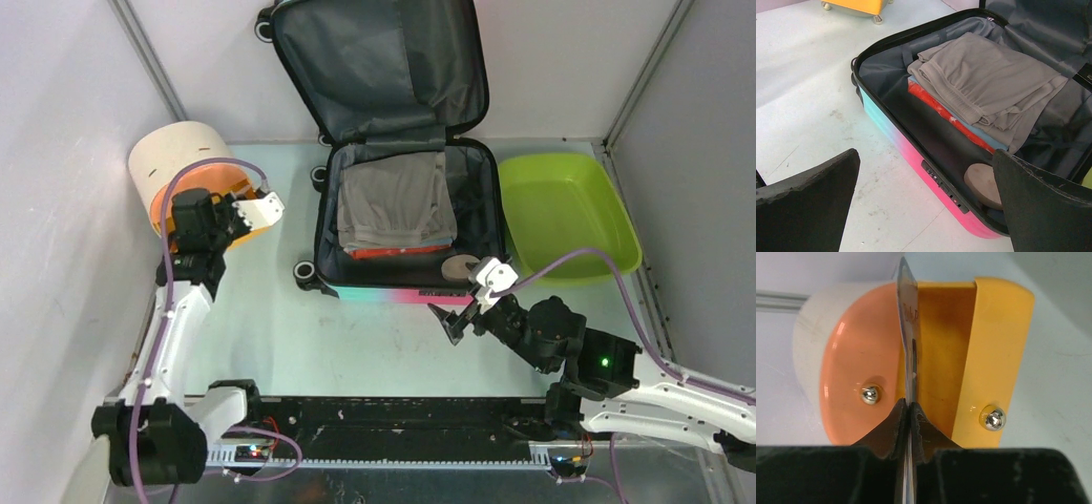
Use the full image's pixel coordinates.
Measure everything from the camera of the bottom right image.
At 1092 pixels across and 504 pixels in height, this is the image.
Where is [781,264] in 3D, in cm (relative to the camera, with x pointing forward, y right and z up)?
(40.7, -26.8, 21.4)

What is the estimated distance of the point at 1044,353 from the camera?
11.71 inches

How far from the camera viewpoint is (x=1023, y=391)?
0.32 metres

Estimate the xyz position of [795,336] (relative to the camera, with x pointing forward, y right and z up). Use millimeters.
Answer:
(303, -179, 58)

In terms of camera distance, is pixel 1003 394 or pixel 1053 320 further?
pixel 1053 320

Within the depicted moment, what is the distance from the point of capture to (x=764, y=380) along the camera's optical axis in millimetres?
349

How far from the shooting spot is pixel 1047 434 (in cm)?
30.3

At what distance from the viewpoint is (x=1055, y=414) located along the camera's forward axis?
0.963 ft

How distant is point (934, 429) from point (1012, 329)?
0.14m

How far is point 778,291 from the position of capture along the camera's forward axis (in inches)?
17.38

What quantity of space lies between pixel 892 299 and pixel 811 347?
0.10 metres

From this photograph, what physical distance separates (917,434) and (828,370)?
142 mm

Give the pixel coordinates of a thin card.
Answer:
[909,330]

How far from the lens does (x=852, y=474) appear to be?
36 millimetres

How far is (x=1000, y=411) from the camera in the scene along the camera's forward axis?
0.20 m

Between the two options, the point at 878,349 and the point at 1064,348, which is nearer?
the point at 878,349

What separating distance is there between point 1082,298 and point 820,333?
11.26 inches

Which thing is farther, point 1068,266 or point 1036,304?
point 1036,304
